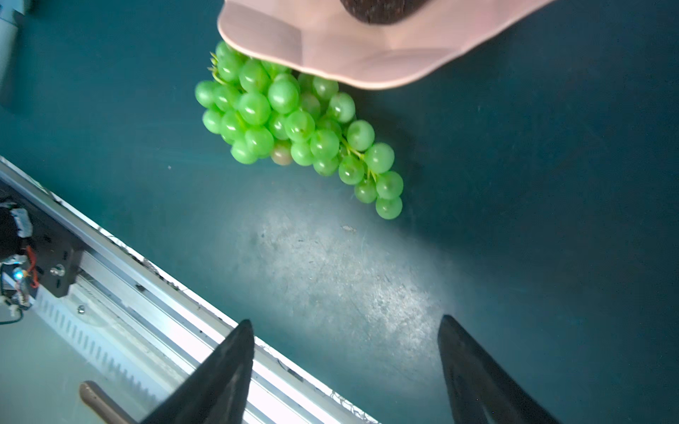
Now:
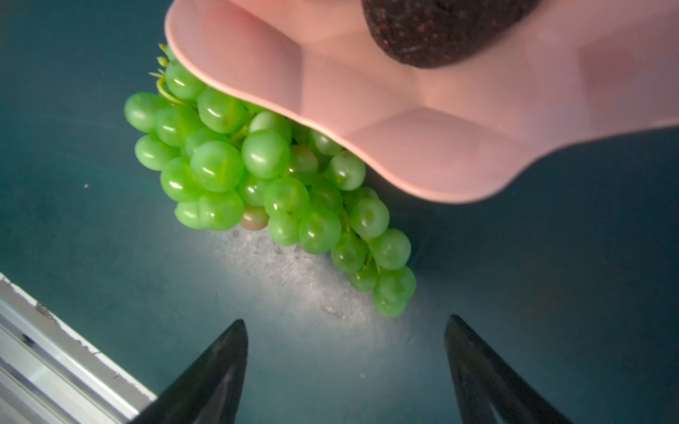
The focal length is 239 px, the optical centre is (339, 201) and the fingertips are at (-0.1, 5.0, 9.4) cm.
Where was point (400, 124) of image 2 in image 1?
[368, 61]
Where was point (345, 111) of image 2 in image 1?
[333, 59]
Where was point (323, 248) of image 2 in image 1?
[327, 158]
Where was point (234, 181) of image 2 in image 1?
[265, 118]
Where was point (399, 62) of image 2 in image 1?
[368, 23]
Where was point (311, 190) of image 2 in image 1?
[317, 122]
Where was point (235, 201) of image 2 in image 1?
[267, 135]
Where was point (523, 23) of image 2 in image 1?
out of view
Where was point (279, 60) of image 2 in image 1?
[287, 39]
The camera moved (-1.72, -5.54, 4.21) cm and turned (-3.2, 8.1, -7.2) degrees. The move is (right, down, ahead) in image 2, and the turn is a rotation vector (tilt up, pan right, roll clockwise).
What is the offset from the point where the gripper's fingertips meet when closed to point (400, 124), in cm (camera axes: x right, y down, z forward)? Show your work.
In image 1: (368, 61)
Lens distortion: small, but non-square pixels can throw off triangulation
Depth ≈ 9.7 cm
Right of the camera ≈ 2.5 cm
Down from the camera ≈ -2.9 cm
From the fingertips = (right, down, depth) - fingertips = (2.5, -2.9, 9.7) - (-0.1, 5.0, 9.4) = (2.6, -7.9, 0.3) cm
Would closing now pinch that exact spot? no
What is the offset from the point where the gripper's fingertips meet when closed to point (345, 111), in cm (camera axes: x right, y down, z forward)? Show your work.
In image 1: (333, 59)
Lens distortion: small, but non-square pixels can throw off triangulation
Depth ≈ 9.5 cm
Right of the camera ≈ 0.2 cm
Down from the camera ≈ -3.4 cm
From the fingertips = (right, down, depth) - fingertips = (0.2, -3.4, 9.5) - (-0.1, 5.0, 9.4) = (0.3, -8.4, 0.1) cm
Would closing now pinch that exact spot? no
